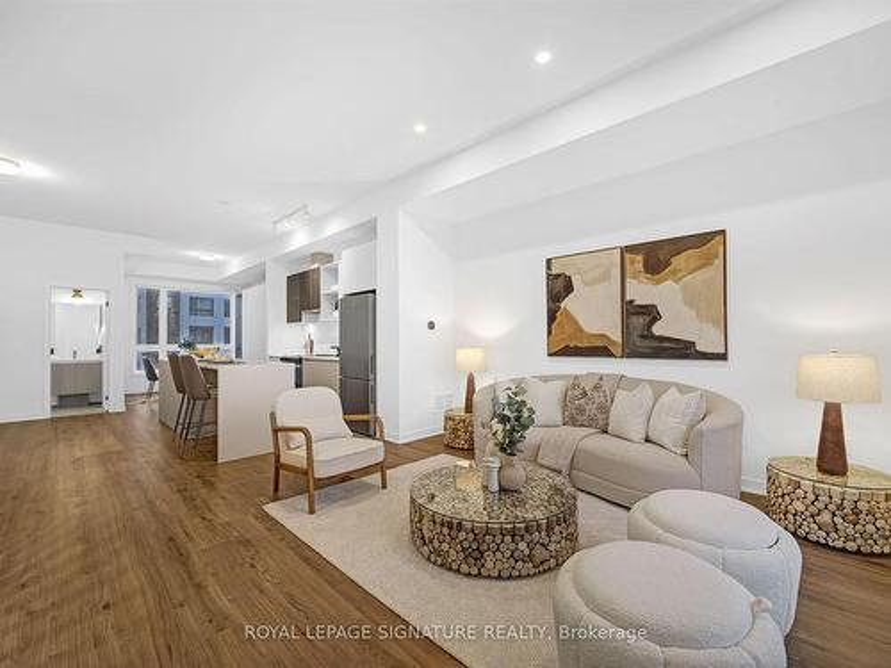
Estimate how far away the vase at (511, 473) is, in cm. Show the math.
Opposite edges: (512, 456), (512, 491)
Physical span ≈ 21.3 cm
Apparent span = 491 - 456 = 35 px
Focal length ≈ 400 px
Distance = focal length * physical span / apparent span = 400 * 21.3 / 35 = 243.4 cm
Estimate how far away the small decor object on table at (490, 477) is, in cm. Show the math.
Opposite edges: (491, 456), (491, 493)
Physical span ≈ 22.1 cm
Apparent span = 493 - 456 = 37 px
Distance = focal length * physical span / apparent span = 400 * 22.1 / 37 = 238.9 cm
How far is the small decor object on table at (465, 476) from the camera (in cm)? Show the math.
Opposite edges: (467, 459), (468, 490)
Physical span ≈ 20.9 cm
Apparent span = sqrt((468 - 467)^2 + (490 - 459)^2) = 31 px
Distance = focal length * physical span / apparent span = 400 * 20.9 / 31 = 269.7 cm
